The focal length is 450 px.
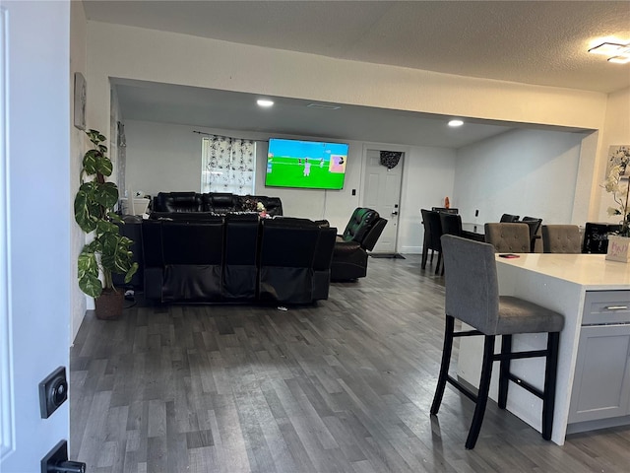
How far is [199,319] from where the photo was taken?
13.4ft

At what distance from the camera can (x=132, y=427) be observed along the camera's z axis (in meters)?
2.31

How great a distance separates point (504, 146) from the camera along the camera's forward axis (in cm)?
785

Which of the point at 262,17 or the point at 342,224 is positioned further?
the point at 342,224

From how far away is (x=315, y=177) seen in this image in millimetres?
8242

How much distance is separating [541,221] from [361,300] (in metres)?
3.16

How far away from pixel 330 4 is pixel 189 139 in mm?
4964

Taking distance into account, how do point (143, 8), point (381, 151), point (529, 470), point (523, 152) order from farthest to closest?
point (381, 151), point (523, 152), point (143, 8), point (529, 470)

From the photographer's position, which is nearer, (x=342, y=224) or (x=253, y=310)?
(x=253, y=310)

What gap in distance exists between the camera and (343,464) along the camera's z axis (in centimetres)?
210

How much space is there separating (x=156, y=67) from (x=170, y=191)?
3957 millimetres

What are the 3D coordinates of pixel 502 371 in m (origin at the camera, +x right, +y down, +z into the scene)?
(1.13, 0.81, 2.68)

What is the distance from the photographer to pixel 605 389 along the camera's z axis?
2.41 metres

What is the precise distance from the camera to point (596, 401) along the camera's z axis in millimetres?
2404

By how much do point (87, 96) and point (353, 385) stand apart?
10.8ft

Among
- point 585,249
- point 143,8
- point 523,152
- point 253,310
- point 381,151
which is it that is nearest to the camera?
point 143,8

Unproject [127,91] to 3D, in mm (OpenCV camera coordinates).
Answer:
(-2527, -1957, 6000)

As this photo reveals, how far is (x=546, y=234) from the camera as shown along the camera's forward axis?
12.7 ft

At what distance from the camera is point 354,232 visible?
633 centimetres

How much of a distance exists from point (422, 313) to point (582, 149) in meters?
3.30

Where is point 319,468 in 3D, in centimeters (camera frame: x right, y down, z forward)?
(2, 107, 206)

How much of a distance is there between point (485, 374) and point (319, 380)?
45.1 inches

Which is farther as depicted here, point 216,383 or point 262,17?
point 262,17
